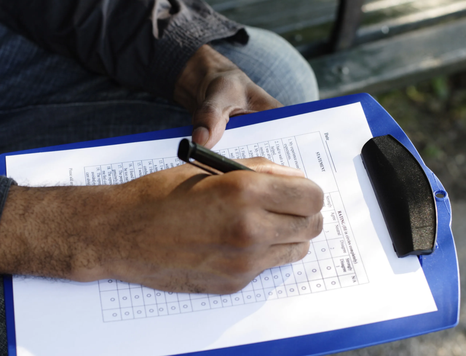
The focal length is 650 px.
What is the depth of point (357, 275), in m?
0.508
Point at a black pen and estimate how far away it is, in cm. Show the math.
Location: (207, 158)
Endpoints: (178, 147), (251, 170)
Apparent size = sqrt((251 - 178)**2 + (170 - 147)**2) = 77 px
True size ~ 5.6 cm
Distance from the camera = focal length * true size / apparent size = 650 * 5.6 / 77 = 47.3 cm
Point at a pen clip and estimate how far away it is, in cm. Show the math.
Location: (202, 167)
Endpoints: (189, 161), (217, 174)
Apparent size = sqrt((217 - 189)**2 + (174 - 161)**2) = 31 px
True size ~ 2.4 cm
Distance from the camera = focal length * true size / apparent size = 650 * 2.4 / 31 = 50.3 cm
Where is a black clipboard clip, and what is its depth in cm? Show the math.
Location: (402, 195)
Endpoints: (379, 136), (425, 254)
Apparent size = sqrt((425 - 379)**2 + (254 - 136)**2) = 127 px
True size ~ 10.3 cm
Distance from the camera = focal length * true size / apparent size = 650 * 10.3 / 127 = 52.7 cm
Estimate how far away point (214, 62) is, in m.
0.662
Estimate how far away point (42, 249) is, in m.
0.517
